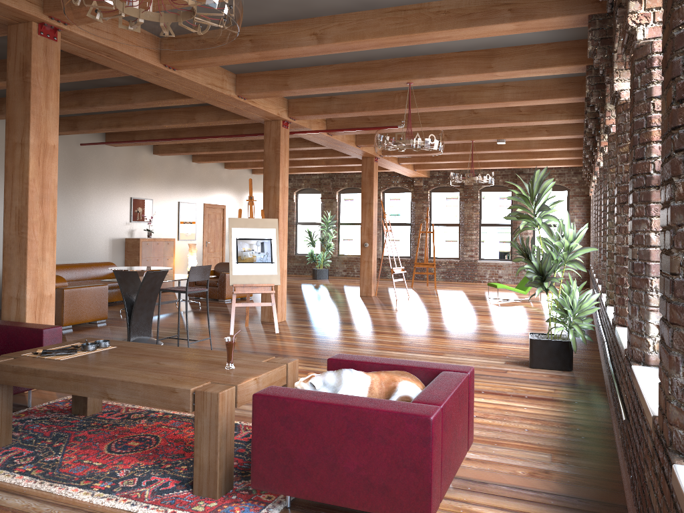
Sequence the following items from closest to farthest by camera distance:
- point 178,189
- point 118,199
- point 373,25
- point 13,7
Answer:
point 13,7 < point 373,25 < point 118,199 < point 178,189

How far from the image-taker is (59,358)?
12.0 feet

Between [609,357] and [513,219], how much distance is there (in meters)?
1.75

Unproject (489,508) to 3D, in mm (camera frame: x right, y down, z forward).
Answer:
(734, 1387, 2937)

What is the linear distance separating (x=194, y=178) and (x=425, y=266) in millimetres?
6360

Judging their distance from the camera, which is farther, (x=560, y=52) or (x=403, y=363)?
(x=560, y=52)

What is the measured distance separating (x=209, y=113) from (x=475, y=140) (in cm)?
479

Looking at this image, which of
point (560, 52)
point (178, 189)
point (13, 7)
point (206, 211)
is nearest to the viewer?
point (13, 7)

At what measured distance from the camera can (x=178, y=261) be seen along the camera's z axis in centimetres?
1443

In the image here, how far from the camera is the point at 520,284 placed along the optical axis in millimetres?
12916

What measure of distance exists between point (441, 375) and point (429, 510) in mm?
848

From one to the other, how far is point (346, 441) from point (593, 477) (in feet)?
5.42

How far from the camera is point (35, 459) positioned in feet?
11.2

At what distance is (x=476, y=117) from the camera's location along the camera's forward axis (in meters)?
9.35

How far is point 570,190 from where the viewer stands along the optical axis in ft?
52.6

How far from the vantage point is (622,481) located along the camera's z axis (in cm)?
328

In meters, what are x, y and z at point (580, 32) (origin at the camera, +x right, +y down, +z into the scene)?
(2.36, -1.95, 5.85)

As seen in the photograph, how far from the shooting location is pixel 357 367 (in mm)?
3523

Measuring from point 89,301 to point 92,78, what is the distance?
3267 millimetres

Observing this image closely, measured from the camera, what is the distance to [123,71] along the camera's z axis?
642 cm

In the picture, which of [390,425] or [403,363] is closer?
[390,425]

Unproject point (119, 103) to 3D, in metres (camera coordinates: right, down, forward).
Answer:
(-3.11, -1.75, 8.29)

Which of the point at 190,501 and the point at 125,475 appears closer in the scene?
the point at 190,501
